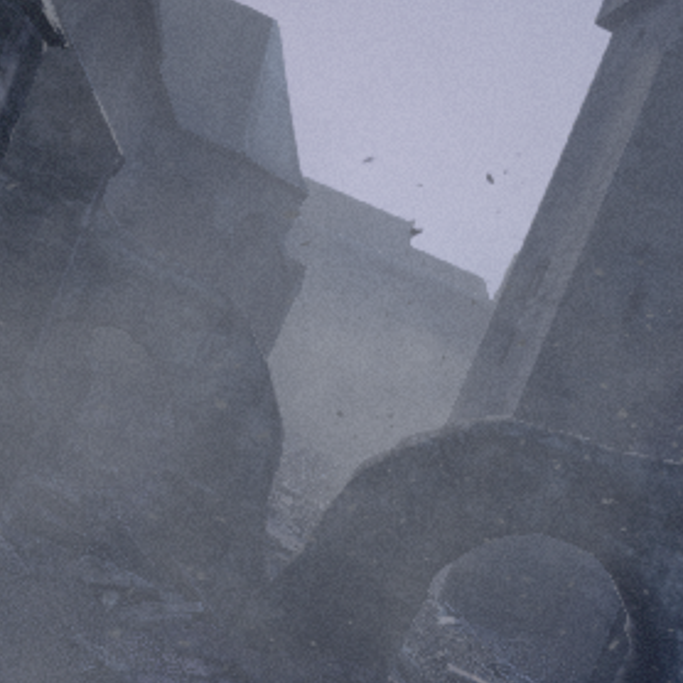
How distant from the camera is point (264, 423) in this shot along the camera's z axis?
1073cm

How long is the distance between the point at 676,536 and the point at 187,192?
14.9m

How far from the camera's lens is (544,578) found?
1656 centimetres

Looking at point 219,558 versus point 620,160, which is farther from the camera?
point 620,160

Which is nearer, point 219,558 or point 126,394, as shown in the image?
point 219,558

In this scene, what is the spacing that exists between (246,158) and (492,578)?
11.8m

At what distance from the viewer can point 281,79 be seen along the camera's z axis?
23.1 m

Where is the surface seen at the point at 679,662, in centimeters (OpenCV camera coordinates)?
(386, 370, 1017)

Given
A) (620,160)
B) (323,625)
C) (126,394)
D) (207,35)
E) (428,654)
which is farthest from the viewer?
(207,35)

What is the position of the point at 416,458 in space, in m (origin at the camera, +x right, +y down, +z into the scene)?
(0.82, 1.35, 9.76)

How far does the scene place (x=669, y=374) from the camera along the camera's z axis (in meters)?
16.5

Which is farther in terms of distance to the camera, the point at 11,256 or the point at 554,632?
the point at 554,632

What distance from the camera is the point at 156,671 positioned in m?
8.14

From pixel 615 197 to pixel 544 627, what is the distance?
8.63 meters

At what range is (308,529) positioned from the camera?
17084mm

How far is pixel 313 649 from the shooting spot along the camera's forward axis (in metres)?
9.84

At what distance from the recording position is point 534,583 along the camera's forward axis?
1653 centimetres

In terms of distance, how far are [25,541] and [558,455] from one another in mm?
6691

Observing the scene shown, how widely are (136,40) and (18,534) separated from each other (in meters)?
7.33

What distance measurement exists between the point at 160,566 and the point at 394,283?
31.8 metres

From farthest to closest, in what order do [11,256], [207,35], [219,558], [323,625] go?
[207,35]
[219,558]
[323,625]
[11,256]

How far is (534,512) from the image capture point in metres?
9.94

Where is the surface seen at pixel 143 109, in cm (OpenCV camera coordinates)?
(-440, -514, 1650)
